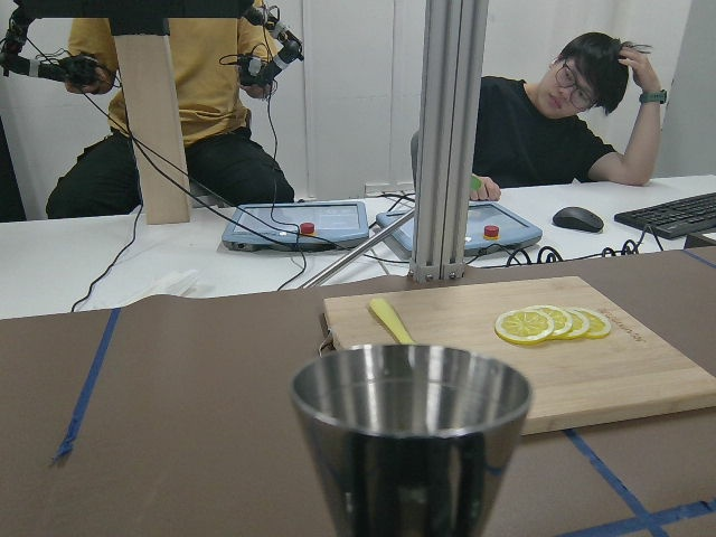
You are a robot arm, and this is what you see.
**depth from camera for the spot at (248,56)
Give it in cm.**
About 119.1 centimeters.

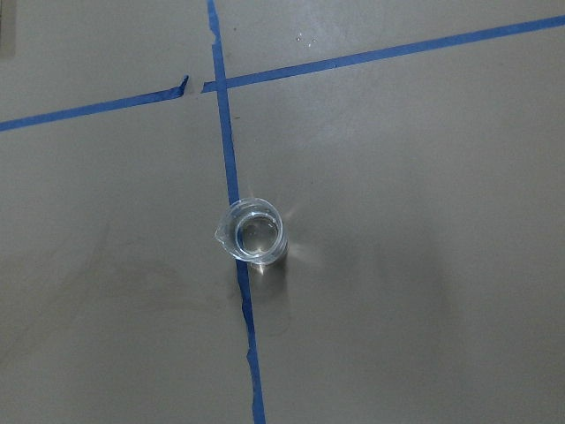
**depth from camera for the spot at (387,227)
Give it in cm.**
About 36.1 centimeters.

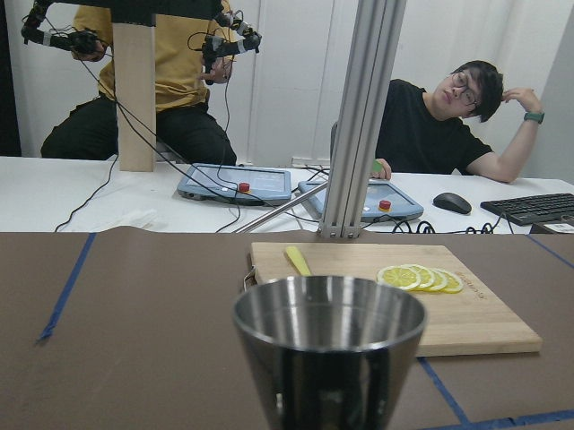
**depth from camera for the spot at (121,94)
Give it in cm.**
About 112.5 centimeters.

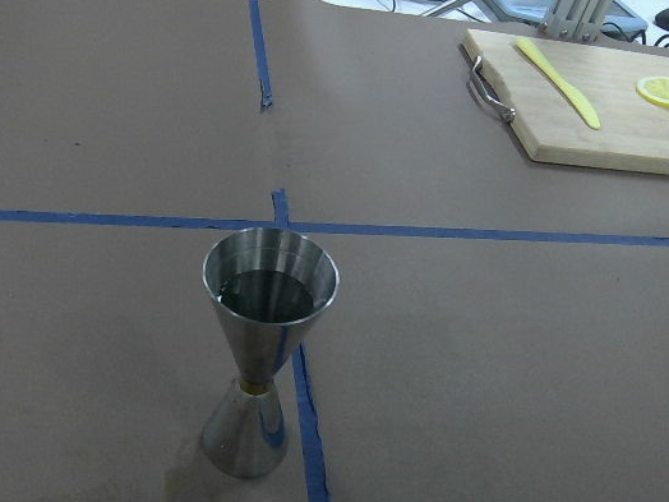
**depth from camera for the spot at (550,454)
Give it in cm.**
About 31.2 centimeters.

